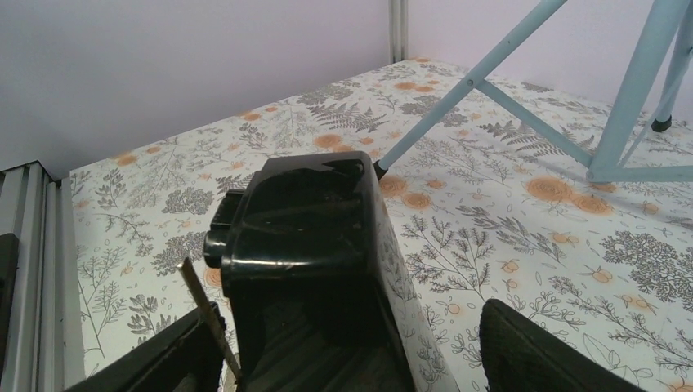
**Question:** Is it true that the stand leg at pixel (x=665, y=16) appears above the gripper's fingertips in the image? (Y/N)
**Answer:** Y.

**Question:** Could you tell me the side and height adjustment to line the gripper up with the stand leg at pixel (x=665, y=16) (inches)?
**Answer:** Right by 8.1 in, up by 3.2 in.

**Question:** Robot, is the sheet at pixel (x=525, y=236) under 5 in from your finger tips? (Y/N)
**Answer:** N.

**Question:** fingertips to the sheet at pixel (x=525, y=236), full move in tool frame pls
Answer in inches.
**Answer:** Right by 6.2 in, down by 3.9 in, forward by 8.3 in.

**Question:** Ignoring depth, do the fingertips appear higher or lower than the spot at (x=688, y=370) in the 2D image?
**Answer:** Higher.

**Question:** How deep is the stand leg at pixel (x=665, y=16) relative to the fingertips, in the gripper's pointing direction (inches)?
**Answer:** About 7.8 in.

